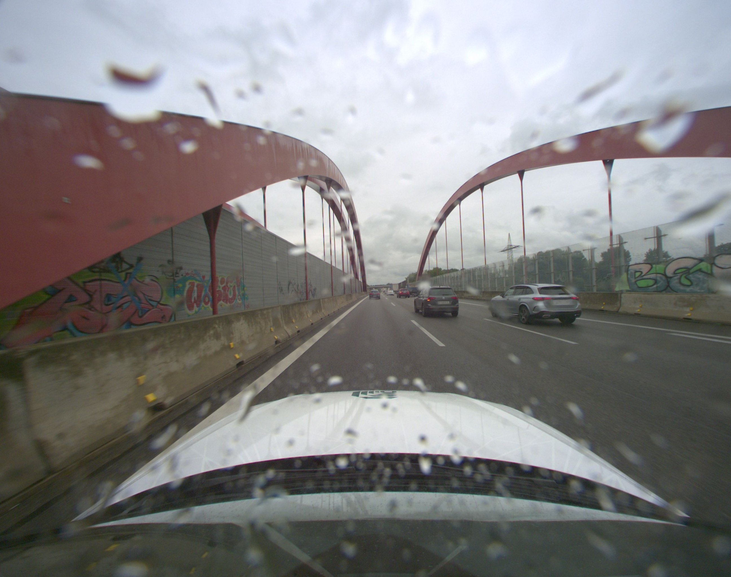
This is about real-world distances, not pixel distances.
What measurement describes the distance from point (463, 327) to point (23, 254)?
10584 mm

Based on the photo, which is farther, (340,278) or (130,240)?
(340,278)

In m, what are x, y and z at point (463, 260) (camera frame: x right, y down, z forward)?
(15.77, -4.49, 46.62)

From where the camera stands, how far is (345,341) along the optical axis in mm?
7962

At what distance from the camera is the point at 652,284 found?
1327cm

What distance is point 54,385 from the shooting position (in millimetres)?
2401

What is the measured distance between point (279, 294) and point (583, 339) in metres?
13.8

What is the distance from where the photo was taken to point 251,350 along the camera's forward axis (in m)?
5.81

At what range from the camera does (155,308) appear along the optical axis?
694cm

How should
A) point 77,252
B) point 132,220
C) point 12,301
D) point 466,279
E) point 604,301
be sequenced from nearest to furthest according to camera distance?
1. point 12,301
2. point 77,252
3. point 132,220
4. point 604,301
5. point 466,279

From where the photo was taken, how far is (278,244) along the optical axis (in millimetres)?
16070

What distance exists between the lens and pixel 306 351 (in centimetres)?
679

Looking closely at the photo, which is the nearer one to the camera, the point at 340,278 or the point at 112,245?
the point at 112,245

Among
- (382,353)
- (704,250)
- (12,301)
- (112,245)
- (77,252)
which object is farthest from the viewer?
(704,250)

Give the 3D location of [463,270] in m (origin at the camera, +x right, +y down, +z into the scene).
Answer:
(15.79, -2.78, 46.57)

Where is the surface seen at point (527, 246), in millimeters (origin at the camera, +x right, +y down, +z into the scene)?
(15423, -3879, 26923)

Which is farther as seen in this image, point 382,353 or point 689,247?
point 689,247

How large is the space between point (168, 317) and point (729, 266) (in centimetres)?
1937

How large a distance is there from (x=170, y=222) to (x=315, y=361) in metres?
3.81

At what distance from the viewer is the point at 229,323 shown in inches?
207

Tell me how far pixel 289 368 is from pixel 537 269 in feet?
77.4

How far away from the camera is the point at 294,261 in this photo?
1889 cm

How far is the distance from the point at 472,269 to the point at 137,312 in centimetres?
3812
